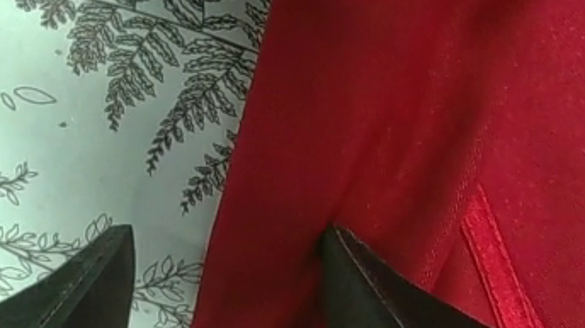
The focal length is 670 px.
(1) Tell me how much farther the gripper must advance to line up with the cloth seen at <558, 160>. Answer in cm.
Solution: 1.5
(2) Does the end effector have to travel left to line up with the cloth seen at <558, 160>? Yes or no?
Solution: no
